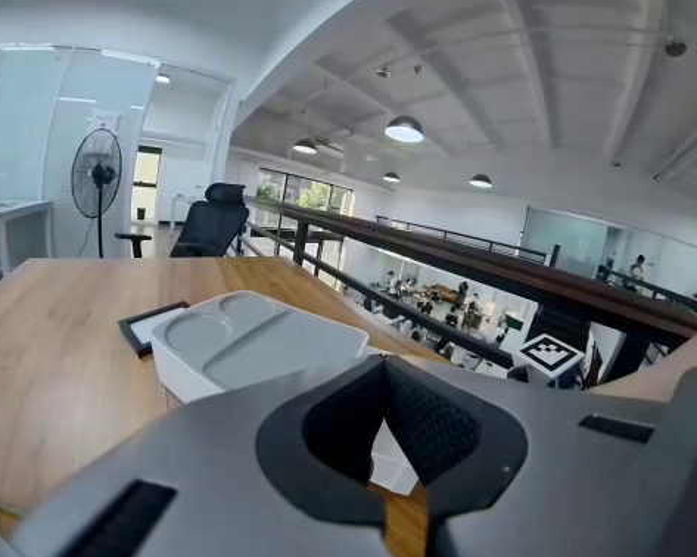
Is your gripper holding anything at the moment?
No, it doesn't appear to be holding anything.
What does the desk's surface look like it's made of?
Wood or wood-look laminate.
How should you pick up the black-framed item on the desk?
Gently, gripping it by the frame's edges.
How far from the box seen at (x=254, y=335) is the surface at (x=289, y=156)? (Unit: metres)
6.07
